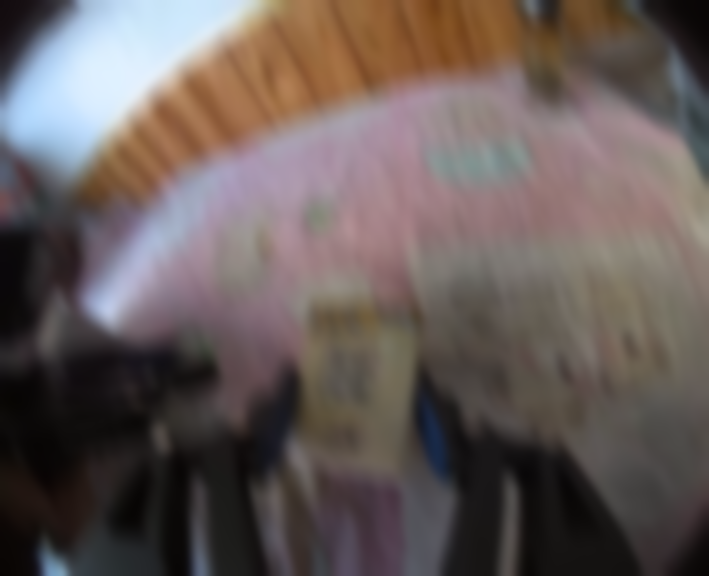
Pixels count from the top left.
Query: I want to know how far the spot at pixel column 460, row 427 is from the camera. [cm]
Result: 7.4 centimeters
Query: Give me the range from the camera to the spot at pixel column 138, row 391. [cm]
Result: 9.5 centimeters
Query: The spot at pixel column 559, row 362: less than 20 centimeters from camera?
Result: yes
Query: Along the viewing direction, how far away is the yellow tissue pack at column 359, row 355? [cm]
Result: 10.9 centimeters
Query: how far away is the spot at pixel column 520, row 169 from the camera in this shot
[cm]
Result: 18.4 centimeters
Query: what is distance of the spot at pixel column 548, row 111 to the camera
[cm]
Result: 21.3 centimeters
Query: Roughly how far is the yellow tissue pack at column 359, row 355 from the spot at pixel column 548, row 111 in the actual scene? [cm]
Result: 36.9 centimeters
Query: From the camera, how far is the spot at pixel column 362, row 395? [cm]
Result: 10.0 centimeters
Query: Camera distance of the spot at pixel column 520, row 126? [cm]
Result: 21.3 centimeters
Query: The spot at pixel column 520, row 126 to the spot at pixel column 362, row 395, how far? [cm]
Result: 31.1 centimeters
